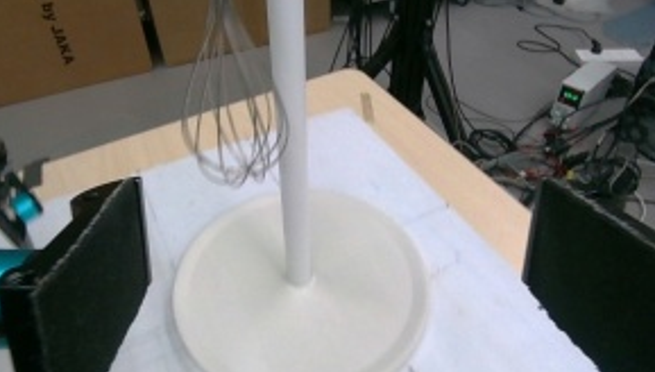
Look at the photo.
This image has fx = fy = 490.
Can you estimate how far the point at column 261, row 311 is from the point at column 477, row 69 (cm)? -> 179.5 centimeters
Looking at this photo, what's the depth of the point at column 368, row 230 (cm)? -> 44.6 centimeters
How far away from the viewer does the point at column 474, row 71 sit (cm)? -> 196.2 centimeters
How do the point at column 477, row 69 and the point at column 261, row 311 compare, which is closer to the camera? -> the point at column 261, row 311
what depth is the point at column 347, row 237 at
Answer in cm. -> 44.0 centimeters
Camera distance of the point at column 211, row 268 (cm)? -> 41.4 centimeters
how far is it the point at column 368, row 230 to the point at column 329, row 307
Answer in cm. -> 8.7 centimeters
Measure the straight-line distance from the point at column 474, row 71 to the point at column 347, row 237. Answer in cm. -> 169.0 centimeters
